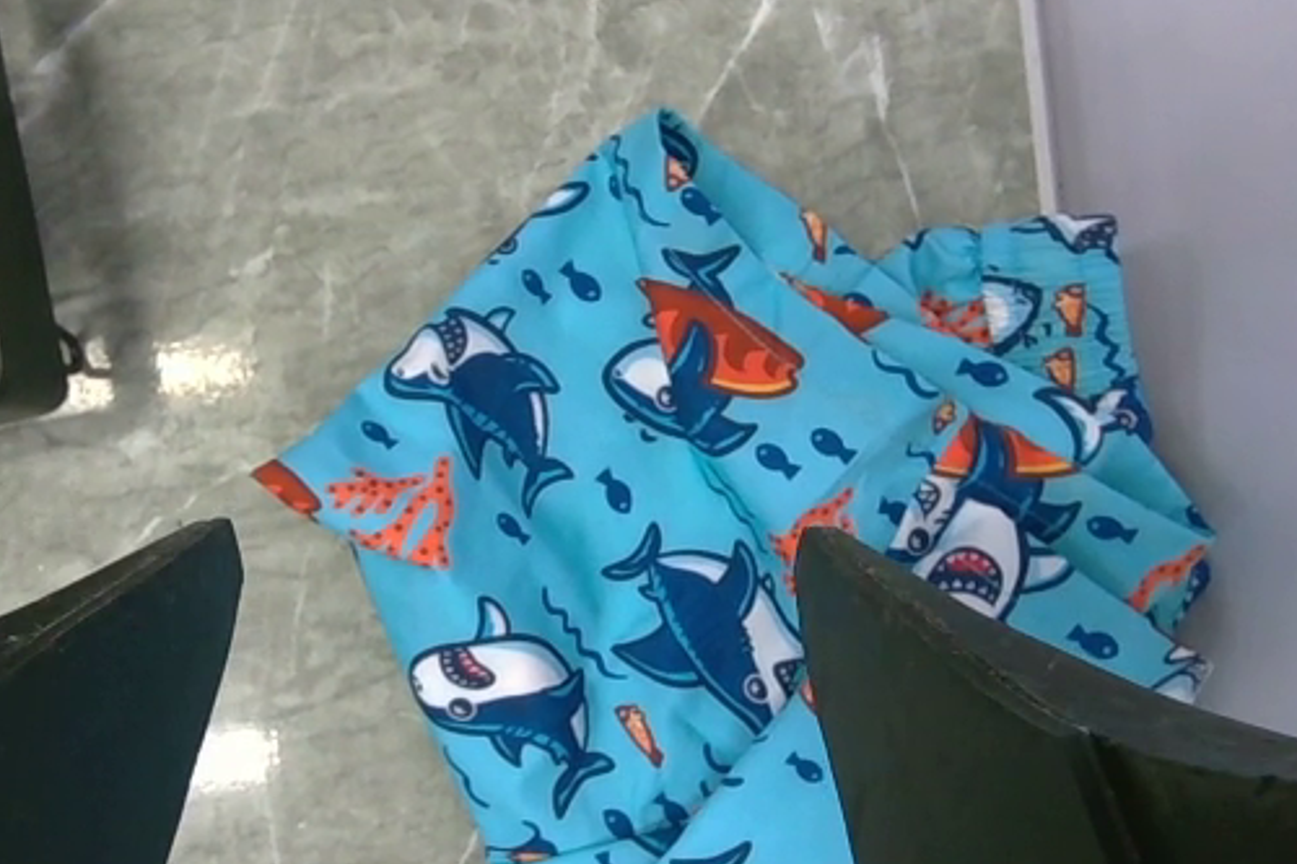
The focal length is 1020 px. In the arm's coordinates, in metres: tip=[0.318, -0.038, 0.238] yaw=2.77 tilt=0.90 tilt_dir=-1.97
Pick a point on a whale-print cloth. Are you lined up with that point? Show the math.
Whale-print cloth: at (574, 483)
Going straight down, the gripper lands at: (520, 489)
Gap right in the image ~ 0.019 m
Gap up in the image ~ 0.001 m
Image right, in the arm's axes = (cos(yaw), sin(yaw)) = (cos(2.77), sin(2.77)) = (-0.932, 0.363)
Image up, in the arm's axes = (-sin(yaw), cos(yaw)) = (-0.363, -0.932)
Move = gap right * image right + gap up * image up = 0.019 * (-0.932, 0.363) + 0.001 * (-0.363, -0.932) = (-0.018, 0.006) m
New position = tip + move = (0.318, -0.038) + (-0.018, 0.006) = (0.300, -0.032) m
Length of the move = sqrt((-0.018)**2 + 0.006**2) = 0.019 m
Lined up (within 0.02 m)? 0.019 < 0.02, so yes
